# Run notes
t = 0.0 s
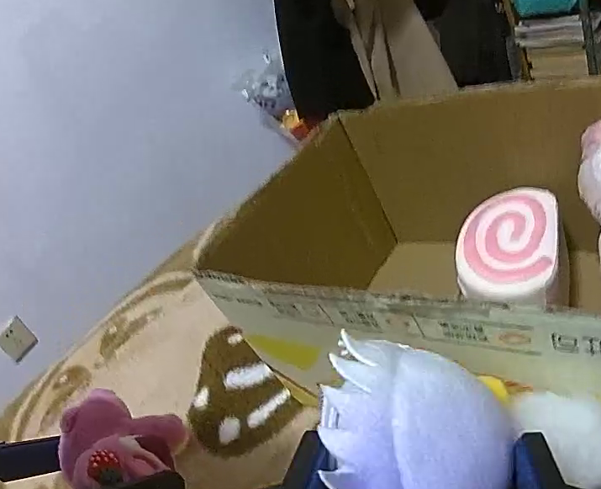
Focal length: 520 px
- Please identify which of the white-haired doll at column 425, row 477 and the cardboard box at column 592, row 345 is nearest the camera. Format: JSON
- {"estimate": "white-haired doll"}
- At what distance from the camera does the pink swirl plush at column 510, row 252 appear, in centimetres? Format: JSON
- {"estimate_cm": 23.2}
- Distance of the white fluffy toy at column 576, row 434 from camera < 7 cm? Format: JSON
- {"estimate": false}
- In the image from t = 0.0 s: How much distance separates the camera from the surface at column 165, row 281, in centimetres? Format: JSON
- {"estimate_cm": 55.3}
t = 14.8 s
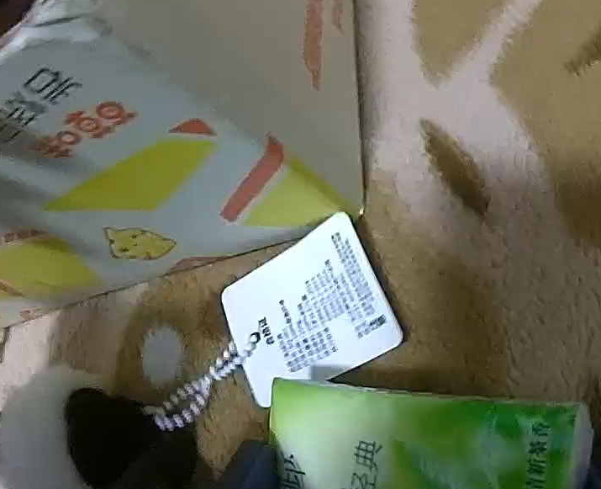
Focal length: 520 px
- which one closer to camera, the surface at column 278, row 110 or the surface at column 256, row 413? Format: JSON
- {"estimate": "surface at column 278, row 110"}
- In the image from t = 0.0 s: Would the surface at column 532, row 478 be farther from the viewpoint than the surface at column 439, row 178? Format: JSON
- {"estimate": false}
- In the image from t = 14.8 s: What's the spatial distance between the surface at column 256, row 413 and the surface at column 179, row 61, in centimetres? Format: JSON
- {"estimate_cm": 10.5}
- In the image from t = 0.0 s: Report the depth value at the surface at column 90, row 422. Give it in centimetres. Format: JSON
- {"estimate_cm": 24.4}
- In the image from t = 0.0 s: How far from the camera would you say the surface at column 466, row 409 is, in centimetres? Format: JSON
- {"estimate_cm": 10.5}
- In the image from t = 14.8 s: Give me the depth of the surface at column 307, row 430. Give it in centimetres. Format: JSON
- {"estimate_cm": 11.2}
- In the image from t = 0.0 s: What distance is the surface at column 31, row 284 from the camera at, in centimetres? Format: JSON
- {"estimate_cm": 117.2}
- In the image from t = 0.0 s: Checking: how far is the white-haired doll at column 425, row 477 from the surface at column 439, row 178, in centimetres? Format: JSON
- {"estimate_cm": 23.8}
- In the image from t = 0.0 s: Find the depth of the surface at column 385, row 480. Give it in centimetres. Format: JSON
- {"estimate_cm": 9.3}
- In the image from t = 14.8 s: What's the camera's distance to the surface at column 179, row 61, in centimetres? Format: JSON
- {"estimate_cm": 8.7}
